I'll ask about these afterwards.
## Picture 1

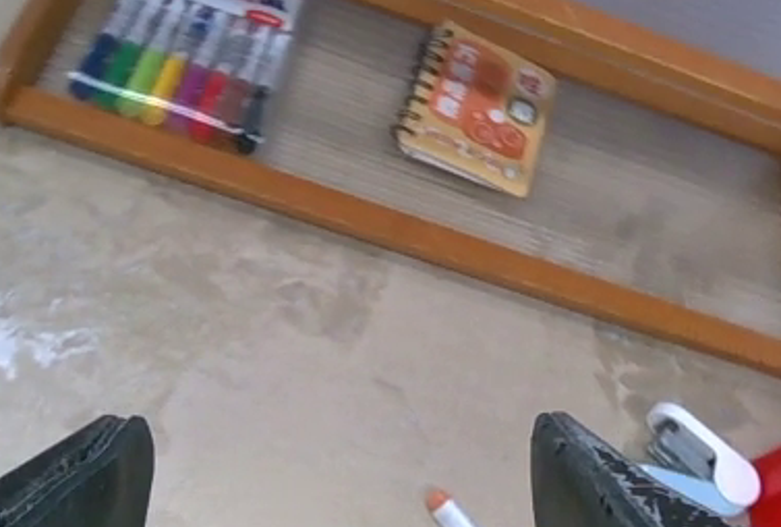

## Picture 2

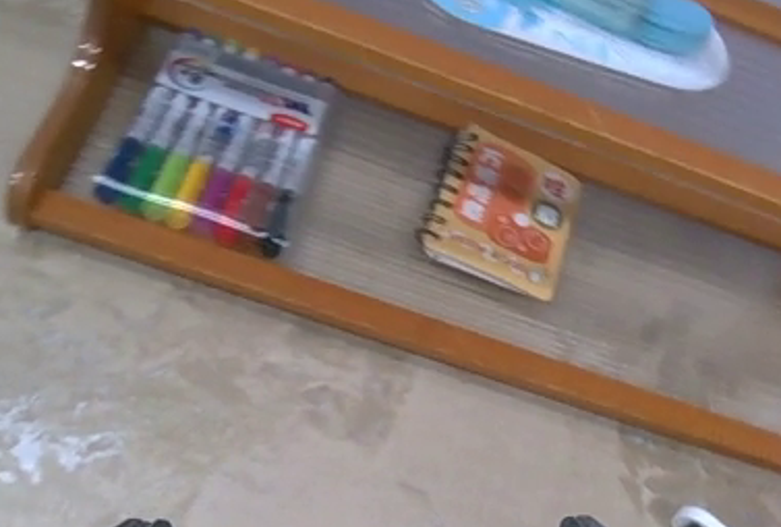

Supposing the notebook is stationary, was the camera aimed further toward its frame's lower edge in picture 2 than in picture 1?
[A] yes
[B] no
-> B
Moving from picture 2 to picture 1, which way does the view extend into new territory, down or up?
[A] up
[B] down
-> B
